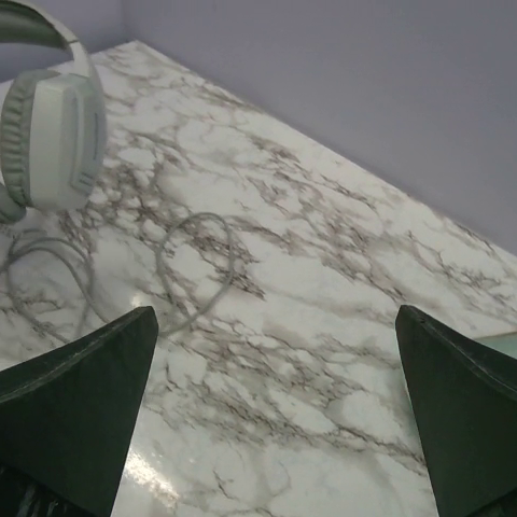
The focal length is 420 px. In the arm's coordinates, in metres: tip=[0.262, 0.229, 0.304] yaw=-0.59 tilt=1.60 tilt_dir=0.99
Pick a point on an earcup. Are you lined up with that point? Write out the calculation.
Earcup: at (16, 110)
Spot straight below the gripper: (217, 505)
Error right in the picture ≈ -0.184 m
Error up in the picture ≈ 0.203 m
Picture right, in the arm's axes = (cos(yaw), sin(yaw)) = (cos(-0.59), sin(-0.59)) = (0.831, -0.556)
Picture up, in the arm's axes = (-sin(yaw), cos(yaw)) = (0.556, 0.831)
Move = error right · picture right + error up · picture up = -0.184 · (0.831, -0.556) + 0.203 · (0.556, 0.831) = (-0.040, 0.271) m
New position = tip + move = (0.262, 0.229) + (-0.040, 0.271) = (0.222, 0.500) m
Length of the move = √((-0.040)² + 0.271²) = 0.274 m
Lined up (within 0.02 m)? 0.274 ≥ 0.02, so no
